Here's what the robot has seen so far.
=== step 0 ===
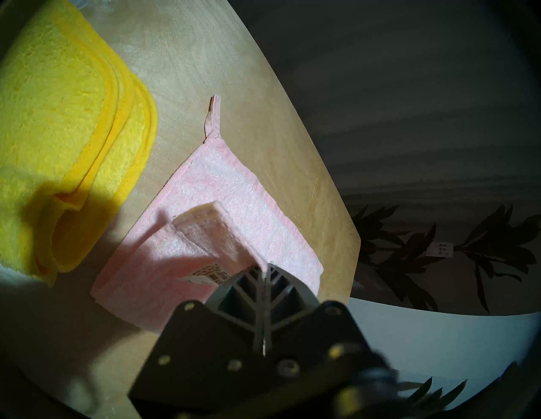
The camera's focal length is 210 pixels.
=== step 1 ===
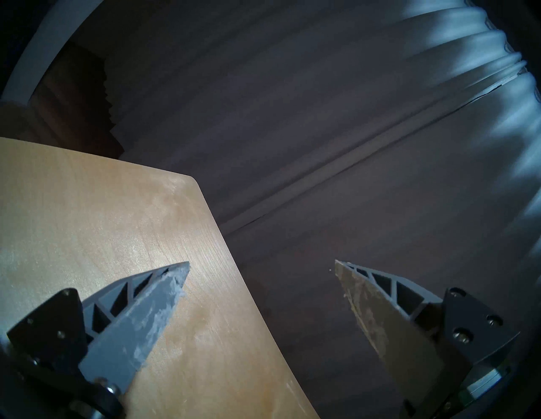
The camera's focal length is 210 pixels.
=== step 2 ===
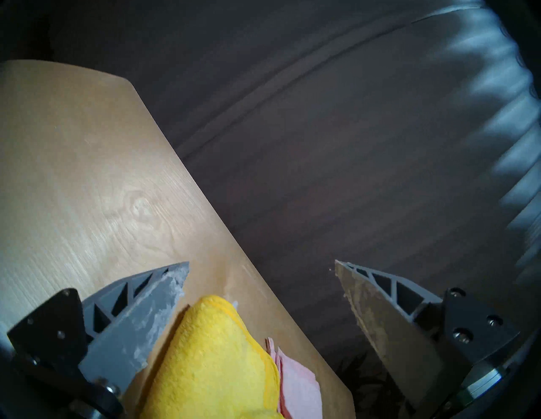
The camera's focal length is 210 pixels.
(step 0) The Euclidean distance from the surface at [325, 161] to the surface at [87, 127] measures 1105 millimetres.
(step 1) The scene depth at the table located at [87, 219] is 194 millimetres.
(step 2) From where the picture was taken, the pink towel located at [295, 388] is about 355 millimetres away.
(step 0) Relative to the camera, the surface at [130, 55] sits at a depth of 150 millimetres.
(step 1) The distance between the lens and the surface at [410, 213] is 831 millimetres.
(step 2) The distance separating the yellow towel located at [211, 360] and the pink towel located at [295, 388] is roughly 280 millimetres.
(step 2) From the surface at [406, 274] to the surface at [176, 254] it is 1181 millimetres.
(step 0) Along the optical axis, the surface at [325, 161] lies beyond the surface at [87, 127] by 999 millimetres.
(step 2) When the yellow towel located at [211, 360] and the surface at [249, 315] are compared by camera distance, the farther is the surface at [249, 315].
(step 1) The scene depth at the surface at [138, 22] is 1204 millimetres.
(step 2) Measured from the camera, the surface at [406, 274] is 1024 millimetres away.
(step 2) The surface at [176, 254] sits 296 millimetres from the camera.
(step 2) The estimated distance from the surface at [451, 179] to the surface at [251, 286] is 1083 millimetres.
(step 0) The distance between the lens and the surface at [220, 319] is 71 millimetres.
